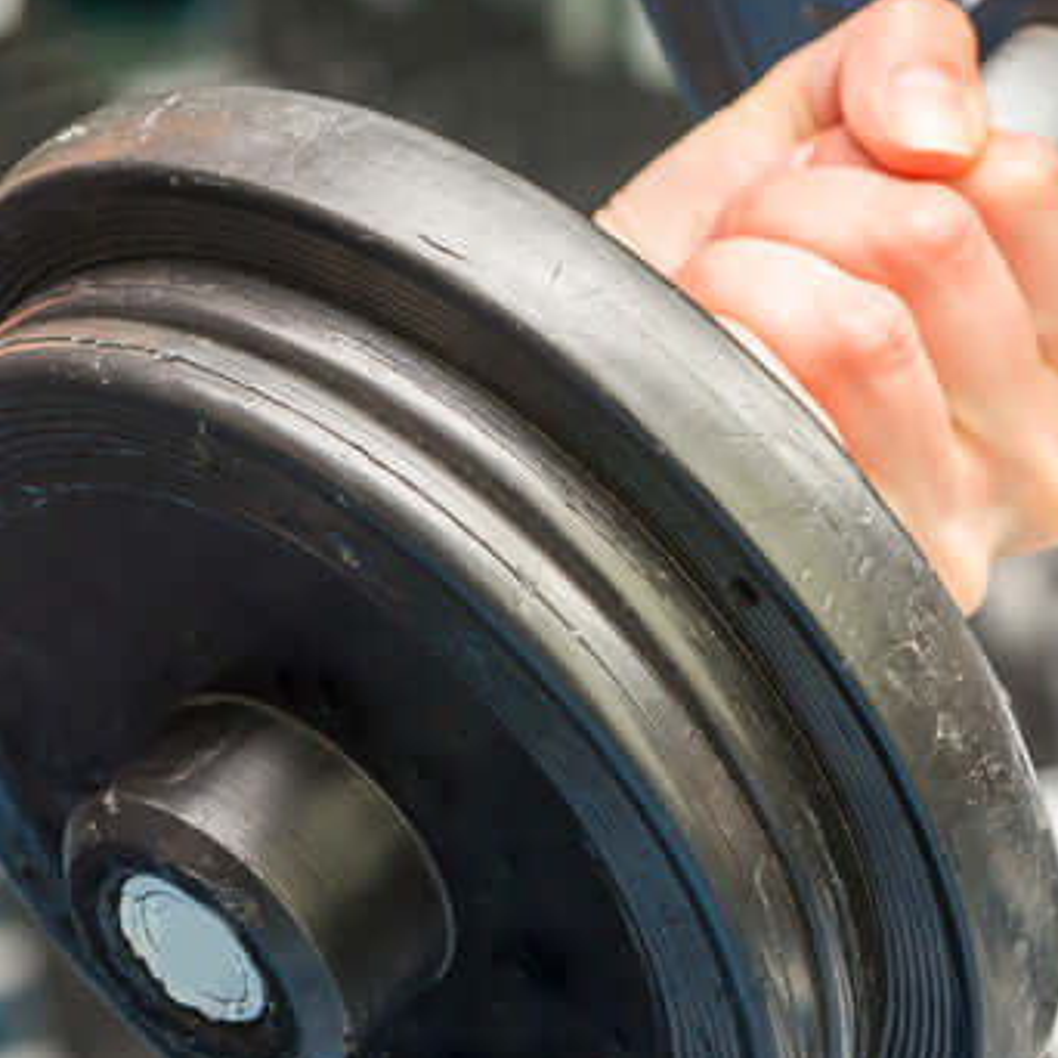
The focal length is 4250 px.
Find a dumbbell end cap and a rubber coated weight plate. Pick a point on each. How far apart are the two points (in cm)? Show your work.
Dumbbell end cap: pixel (255, 895), depth ≈ 64.7 cm
Rubber coated weight plate: pixel (459, 691), depth ≈ 65.7 cm
Gap in the image plane ≈ 4.3 cm
Depth gap = 65.7 − 64.7 = 1.0 cm
Total distance = √(gap in the image plane² + depth gap²) = √(4.3² + 1.0²) = 4.4 cm
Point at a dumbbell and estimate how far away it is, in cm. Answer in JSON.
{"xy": [614, 542], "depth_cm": 64.6}
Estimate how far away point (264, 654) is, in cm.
67.6
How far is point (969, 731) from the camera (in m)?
0.644
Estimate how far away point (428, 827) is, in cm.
67.2
